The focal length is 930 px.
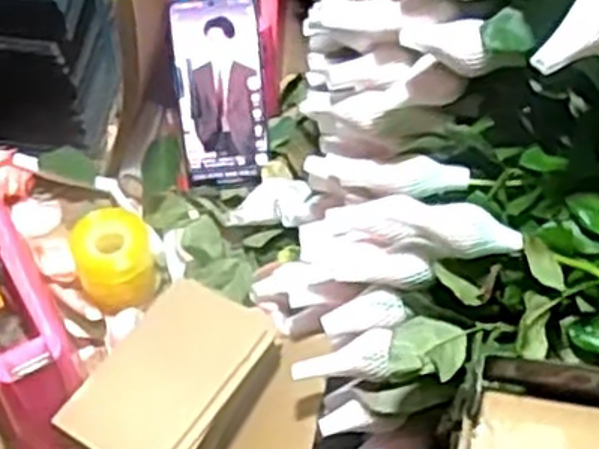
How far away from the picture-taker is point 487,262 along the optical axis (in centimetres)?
58.0

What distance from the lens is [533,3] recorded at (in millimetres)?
576

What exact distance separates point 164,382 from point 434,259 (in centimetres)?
20.2

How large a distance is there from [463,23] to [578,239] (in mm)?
150

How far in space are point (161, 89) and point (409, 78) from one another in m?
0.300

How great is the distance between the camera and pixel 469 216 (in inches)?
22.48

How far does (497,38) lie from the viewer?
567 millimetres

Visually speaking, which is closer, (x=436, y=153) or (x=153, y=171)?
(x=436, y=153)

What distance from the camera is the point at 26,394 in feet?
1.983

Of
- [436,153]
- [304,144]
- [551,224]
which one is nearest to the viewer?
[551,224]

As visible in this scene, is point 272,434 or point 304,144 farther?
point 304,144

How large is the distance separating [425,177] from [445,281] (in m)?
0.087

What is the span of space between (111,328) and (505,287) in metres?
0.308

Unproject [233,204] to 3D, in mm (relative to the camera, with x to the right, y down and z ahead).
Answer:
(-55, -16, 781)

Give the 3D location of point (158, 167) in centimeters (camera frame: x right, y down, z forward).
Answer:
(-12.3, -5.0, 81.1)

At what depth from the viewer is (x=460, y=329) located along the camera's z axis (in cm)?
57.1

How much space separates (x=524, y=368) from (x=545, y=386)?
0.017 meters

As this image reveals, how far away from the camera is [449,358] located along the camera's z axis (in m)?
0.558

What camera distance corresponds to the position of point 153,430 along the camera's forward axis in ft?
2.006

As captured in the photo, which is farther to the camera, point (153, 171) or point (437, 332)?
point (153, 171)

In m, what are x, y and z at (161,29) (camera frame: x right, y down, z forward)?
(-0.113, -0.159, 0.762)

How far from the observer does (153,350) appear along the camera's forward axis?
0.650 metres

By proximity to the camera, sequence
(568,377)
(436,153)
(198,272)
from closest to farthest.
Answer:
(568,377)
(436,153)
(198,272)
